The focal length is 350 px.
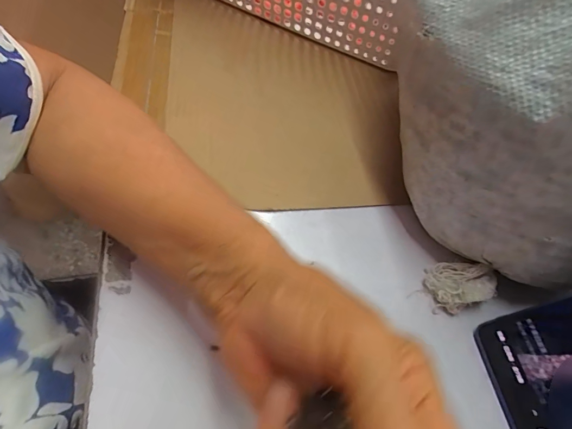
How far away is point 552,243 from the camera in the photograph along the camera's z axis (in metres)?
0.209

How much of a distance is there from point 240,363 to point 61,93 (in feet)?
0.713

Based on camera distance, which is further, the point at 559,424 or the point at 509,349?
the point at 509,349

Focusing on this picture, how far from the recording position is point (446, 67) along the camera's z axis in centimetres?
19.9

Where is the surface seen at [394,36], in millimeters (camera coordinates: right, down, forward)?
(108, -178, 352)

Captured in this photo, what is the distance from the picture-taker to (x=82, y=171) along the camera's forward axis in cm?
22.1

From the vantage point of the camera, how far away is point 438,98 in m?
0.214

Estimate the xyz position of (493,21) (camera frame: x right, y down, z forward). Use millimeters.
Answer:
(107, -99, 181)

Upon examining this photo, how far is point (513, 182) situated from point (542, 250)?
52 mm

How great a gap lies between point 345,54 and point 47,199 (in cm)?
111.2

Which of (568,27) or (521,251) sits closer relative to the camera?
(568,27)

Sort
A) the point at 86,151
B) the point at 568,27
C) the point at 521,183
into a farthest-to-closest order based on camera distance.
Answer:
the point at 86,151 → the point at 521,183 → the point at 568,27

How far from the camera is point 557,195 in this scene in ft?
0.622

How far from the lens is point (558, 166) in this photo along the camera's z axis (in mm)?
179

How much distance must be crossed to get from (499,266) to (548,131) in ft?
0.349

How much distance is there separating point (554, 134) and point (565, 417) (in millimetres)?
160

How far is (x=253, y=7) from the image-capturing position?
40.7 centimetres

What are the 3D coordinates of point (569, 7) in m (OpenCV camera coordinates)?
(0.134, -0.098, 0.167)

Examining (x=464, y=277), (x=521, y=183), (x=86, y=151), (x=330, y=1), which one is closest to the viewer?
(x=521, y=183)

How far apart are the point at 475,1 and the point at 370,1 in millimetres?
175

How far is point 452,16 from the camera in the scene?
0.195 meters

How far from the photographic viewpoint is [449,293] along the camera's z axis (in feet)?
0.831

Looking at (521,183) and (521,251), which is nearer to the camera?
(521,183)
